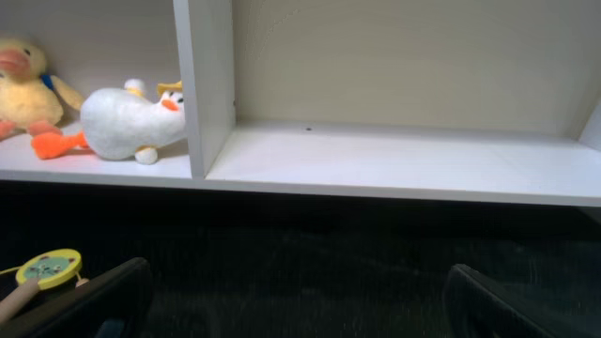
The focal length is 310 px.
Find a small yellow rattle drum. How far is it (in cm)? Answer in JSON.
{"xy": [42, 272], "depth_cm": 28.2}
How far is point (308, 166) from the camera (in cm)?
33.9
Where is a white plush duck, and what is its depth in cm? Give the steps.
Location: (131, 122)
Edges: (107, 159), (110, 88)
Apparent span = √((110 − 107)² + (159 − 88)²) = 71 px
Real span ≈ 7.2 cm
Distance = focal length × real span / apparent span = 310 × 7.2 / 71 = 31.4 cm
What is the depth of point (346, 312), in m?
0.285
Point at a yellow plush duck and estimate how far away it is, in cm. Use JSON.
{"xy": [23, 89], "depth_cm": 35.8}
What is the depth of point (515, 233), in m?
0.394
